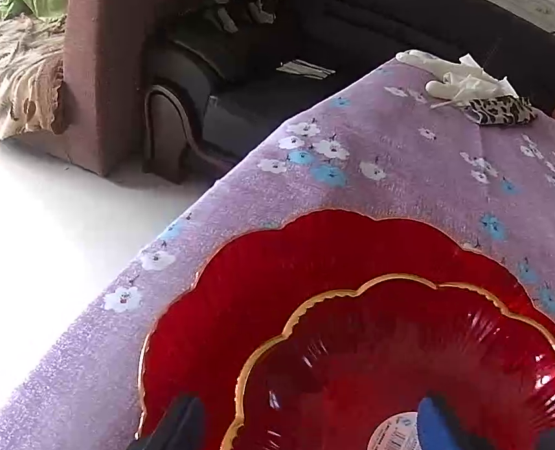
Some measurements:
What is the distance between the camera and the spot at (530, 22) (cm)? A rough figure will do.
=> 117 centimeters
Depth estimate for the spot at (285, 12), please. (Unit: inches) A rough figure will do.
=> 54 inches
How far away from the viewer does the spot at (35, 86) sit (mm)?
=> 1138 millimeters
